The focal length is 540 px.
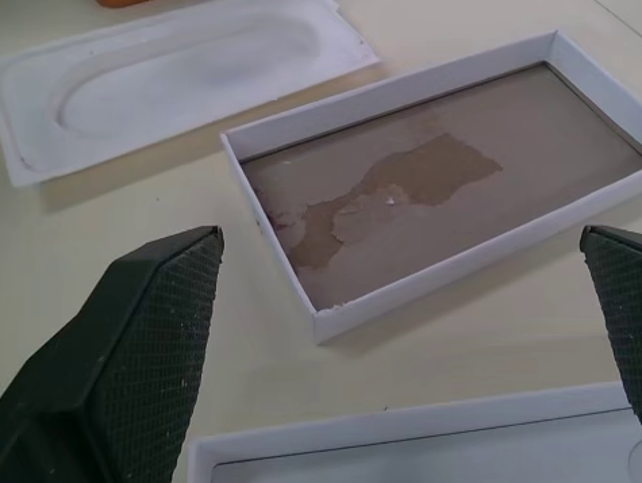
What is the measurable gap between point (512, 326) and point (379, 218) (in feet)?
0.220

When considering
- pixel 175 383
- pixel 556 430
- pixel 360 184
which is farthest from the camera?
pixel 360 184

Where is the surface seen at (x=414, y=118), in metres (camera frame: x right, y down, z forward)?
(0.045, -0.060, 0.253)

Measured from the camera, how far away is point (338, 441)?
0.168m

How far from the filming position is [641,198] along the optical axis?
22.2 cm

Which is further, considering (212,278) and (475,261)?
(475,261)

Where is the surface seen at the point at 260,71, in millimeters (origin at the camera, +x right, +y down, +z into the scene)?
(-32, -89, 277)

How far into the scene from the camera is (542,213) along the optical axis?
0.217m

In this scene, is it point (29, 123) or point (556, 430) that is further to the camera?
point (29, 123)

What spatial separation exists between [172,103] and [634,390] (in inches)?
9.30

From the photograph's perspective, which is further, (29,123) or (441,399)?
(29,123)

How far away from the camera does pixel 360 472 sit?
0.162 metres

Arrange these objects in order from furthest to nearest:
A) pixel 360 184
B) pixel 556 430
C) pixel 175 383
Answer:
pixel 360 184, pixel 556 430, pixel 175 383

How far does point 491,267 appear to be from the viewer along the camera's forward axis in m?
0.202

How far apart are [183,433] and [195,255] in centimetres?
2.7

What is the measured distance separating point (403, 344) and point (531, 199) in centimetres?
8.9

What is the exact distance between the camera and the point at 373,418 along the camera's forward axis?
16.5cm

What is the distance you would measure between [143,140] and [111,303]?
195mm

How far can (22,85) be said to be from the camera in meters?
0.270

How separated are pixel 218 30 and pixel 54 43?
0.287ft

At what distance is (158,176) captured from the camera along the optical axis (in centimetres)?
23.5

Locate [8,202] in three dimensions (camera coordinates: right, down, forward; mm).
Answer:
(-130, -17, 228)

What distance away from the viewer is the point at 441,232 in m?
0.213
